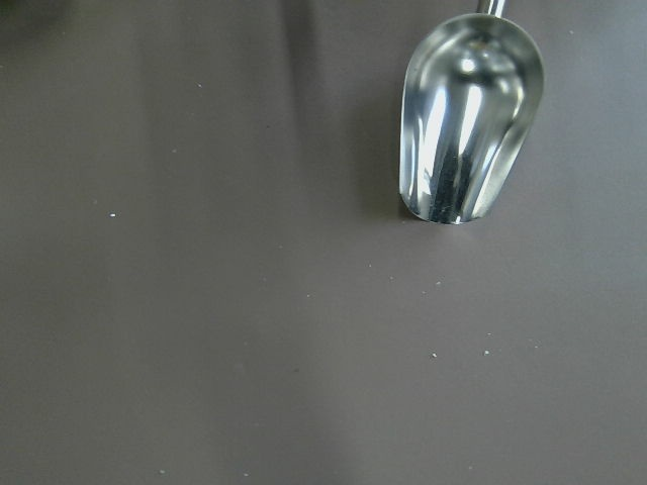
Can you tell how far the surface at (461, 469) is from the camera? approximately 35.3 cm
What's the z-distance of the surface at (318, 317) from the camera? approximately 36.5 cm
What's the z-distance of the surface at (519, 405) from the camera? approximately 35.5 cm
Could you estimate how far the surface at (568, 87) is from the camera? approximately 36.9 cm
